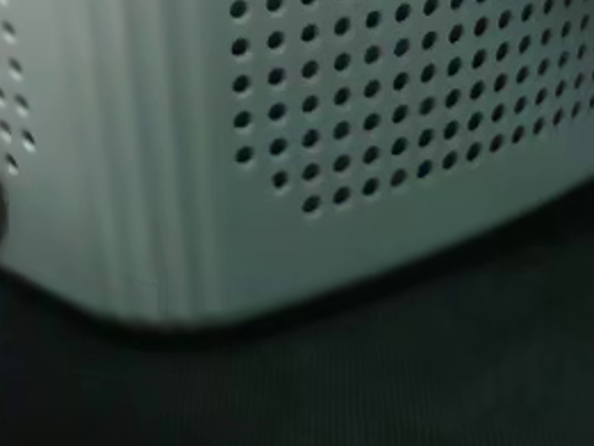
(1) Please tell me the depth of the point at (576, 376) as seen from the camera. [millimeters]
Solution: 369 mm
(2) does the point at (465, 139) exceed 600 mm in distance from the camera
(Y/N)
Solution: N
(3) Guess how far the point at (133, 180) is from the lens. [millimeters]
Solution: 365 mm
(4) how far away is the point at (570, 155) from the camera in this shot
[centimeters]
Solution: 45.5 cm
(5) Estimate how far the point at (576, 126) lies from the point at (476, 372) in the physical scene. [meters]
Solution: 0.116 m
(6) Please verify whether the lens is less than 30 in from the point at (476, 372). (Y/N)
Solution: Y
